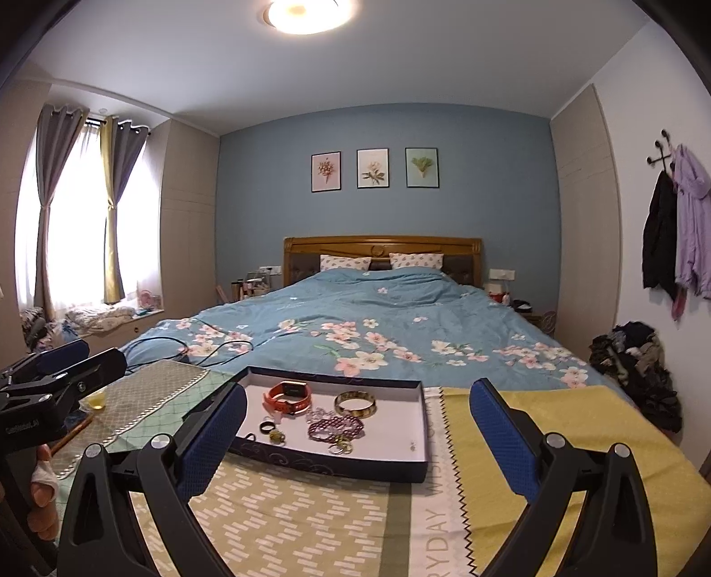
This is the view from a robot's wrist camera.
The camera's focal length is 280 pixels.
distance camera to the surface at (499, 287) (meters):
2.27
additional distance the surface at (308, 197) beyond the surface at (345, 402) (meters):
2.16
far object the surface at (455, 283) vs the surface at (251, 282):
surface at (251, 282)
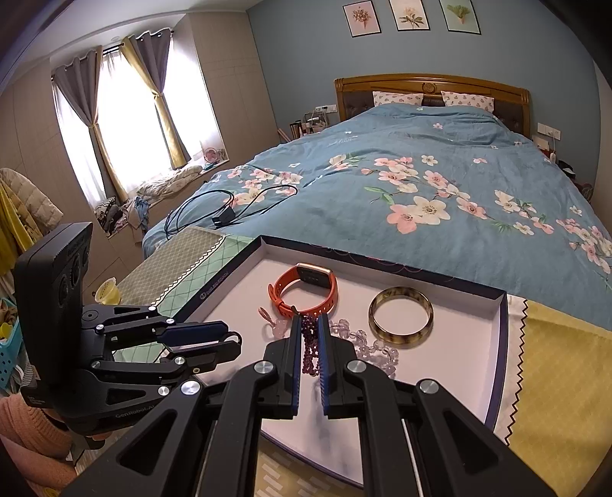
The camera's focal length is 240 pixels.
distance camera to the surface at (462, 383) (meters):
0.14
additional distance the surface at (481, 126) beyond the surface at (485, 244) (meters):
0.66
far object the surface at (218, 358) vs the surface at (437, 198):
surface at (437, 198)
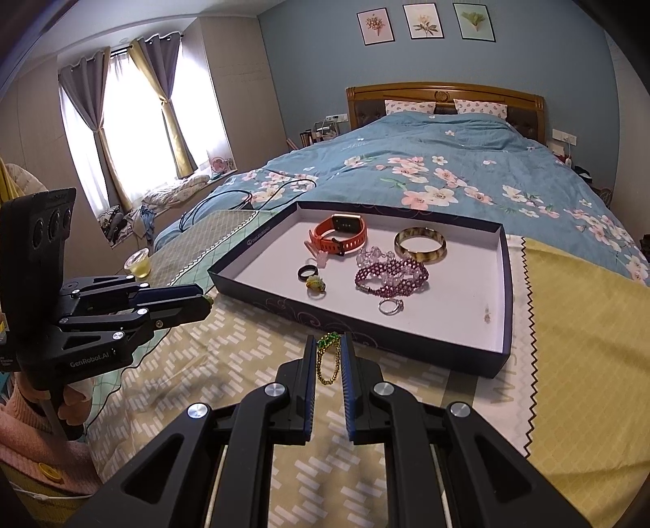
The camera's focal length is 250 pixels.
distance camera to the surface at (323, 156) (meters):
1.14
additional distance the surface at (441, 159) beyond the surface at (215, 395) (meters):
0.59
far object the surface at (231, 340) vs the surface at (308, 437):
surface at (231, 340)
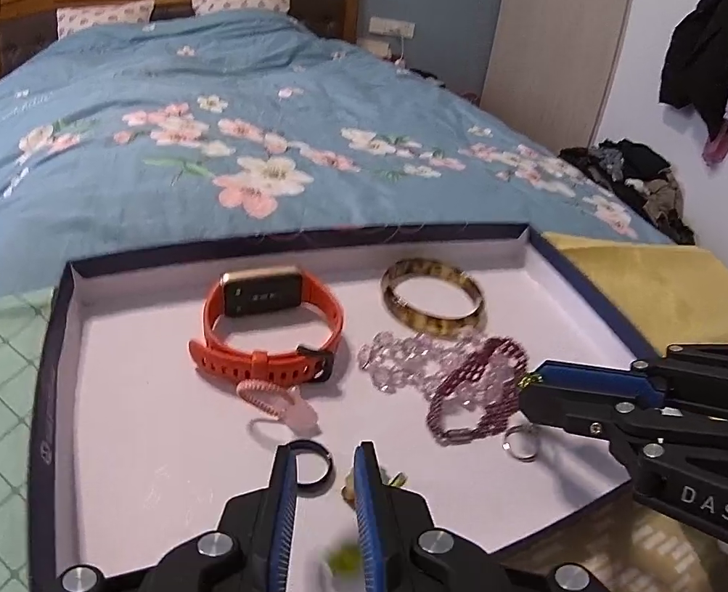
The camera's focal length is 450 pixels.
distance camera to the surface at (397, 372) (meters):
0.21
additional distance the surface at (430, 7) beyond the surface at (641, 86) (meters):
0.59
far object the surface at (430, 13) vs the surface at (22, 463):
surface at (430, 13)
